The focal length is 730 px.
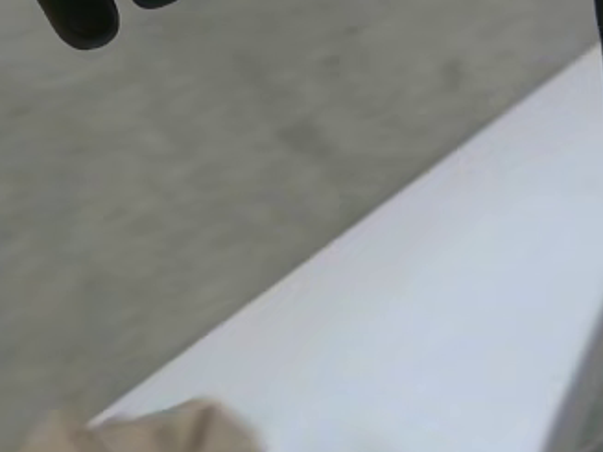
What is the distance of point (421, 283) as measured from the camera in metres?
0.528

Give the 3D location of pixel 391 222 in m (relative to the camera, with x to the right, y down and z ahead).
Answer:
(0.085, -0.004, 0.683)

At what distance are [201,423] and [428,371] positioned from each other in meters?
0.135

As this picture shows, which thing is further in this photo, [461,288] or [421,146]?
[421,146]

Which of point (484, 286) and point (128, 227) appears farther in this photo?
point (128, 227)

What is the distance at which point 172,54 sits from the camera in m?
0.662

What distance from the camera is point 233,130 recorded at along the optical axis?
69.0 centimetres

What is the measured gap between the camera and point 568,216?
48.8cm

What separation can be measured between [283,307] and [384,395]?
9.09 inches

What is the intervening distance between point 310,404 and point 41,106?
1.166 ft

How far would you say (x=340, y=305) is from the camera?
22.77 inches

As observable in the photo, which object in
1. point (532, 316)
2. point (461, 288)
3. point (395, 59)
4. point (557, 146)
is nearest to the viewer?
point (532, 316)

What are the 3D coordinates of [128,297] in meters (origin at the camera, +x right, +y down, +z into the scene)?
(-0.157, 0.064, 0.677)

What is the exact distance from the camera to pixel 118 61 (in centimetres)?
64.7

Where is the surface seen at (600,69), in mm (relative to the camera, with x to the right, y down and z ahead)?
(314, -164, 733)

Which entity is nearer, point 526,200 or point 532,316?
point 532,316

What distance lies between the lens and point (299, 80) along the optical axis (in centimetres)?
70.5

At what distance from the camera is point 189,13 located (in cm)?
66.2

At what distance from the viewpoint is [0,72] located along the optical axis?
2.024 feet

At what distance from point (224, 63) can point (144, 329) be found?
0.843 ft

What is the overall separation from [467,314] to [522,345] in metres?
0.062

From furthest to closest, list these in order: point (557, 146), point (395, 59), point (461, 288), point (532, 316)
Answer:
point (395, 59), point (557, 146), point (461, 288), point (532, 316)

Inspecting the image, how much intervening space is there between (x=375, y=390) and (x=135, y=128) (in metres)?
0.347
